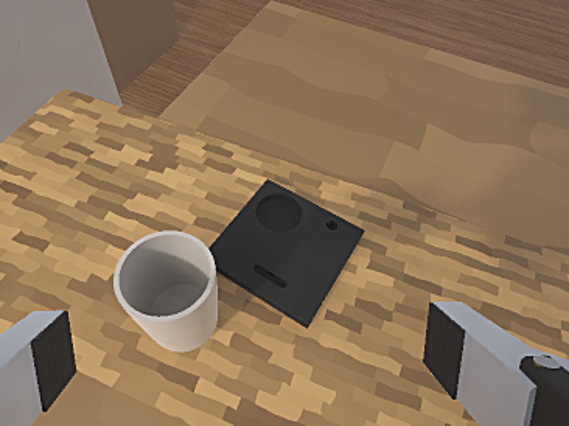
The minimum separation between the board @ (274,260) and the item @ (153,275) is 16 mm.
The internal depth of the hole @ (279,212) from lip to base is 7 mm.
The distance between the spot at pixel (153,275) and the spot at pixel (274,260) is 83 mm.
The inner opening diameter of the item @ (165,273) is 45 mm.
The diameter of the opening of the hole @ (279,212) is 36 mm.
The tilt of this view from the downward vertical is 35 degrees.
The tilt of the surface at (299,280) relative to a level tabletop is 0 degrees.
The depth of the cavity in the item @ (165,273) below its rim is 60 mm.
